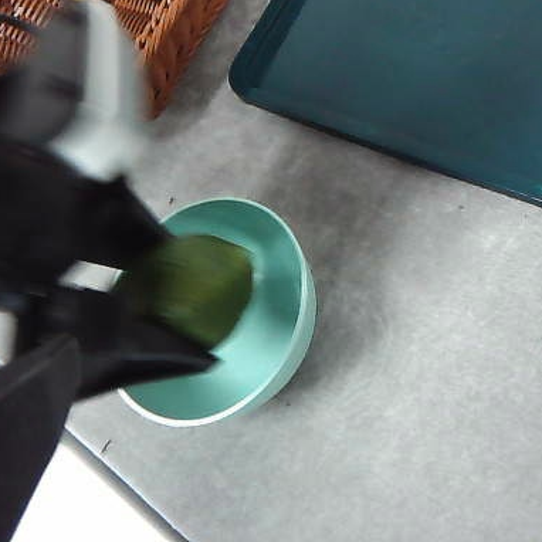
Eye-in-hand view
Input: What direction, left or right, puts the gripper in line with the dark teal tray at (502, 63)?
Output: Right.
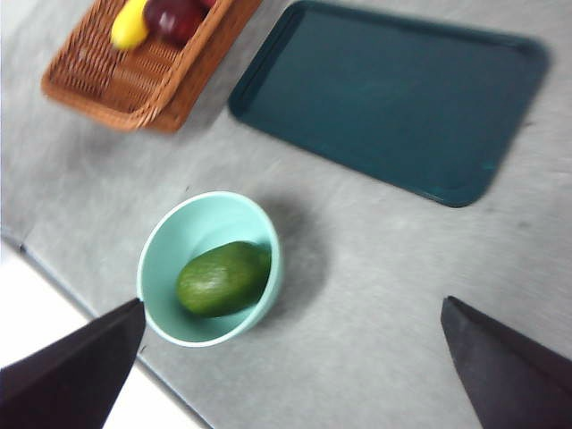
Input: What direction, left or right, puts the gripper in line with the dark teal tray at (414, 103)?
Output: Right.
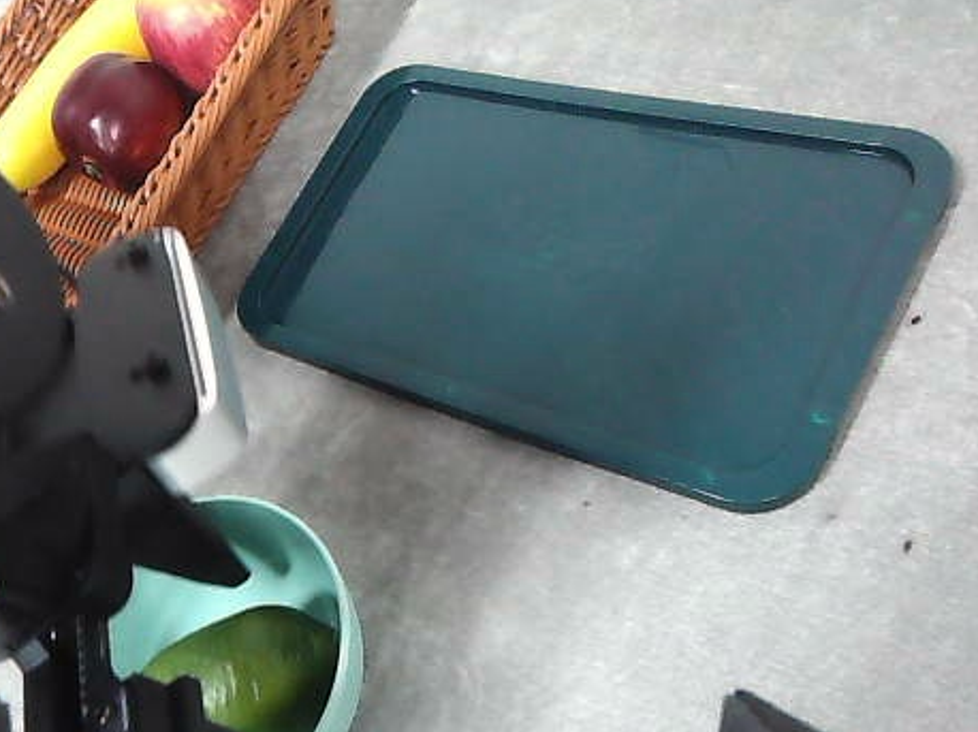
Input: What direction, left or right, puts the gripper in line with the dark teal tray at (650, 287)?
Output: Right.
